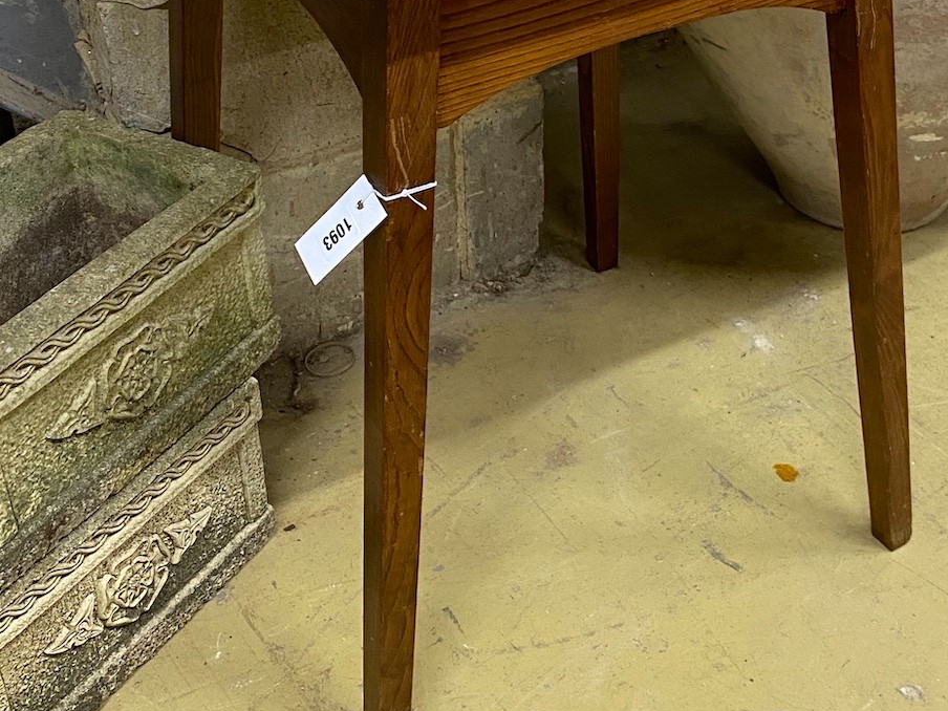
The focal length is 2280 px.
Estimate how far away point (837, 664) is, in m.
1.689
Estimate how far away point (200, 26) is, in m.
1.695
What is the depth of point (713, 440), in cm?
190.1
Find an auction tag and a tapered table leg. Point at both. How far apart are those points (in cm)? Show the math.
Auction tag: pixel (340, 230), depth ≈ 142.1 cm
Tapered table leg: pixel (396, 350), depth ≈ 145.7 cm
Offset across the image ≈ 8.4 cm
Depth offset = 145.7 − 142.1 = 3.6 cm
Distance = √(offset across the image² + depth offset²) = √(8.4² + 3.6²) = 9.1 cm
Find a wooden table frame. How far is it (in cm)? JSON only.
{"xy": [523, 21], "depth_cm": 141.7}
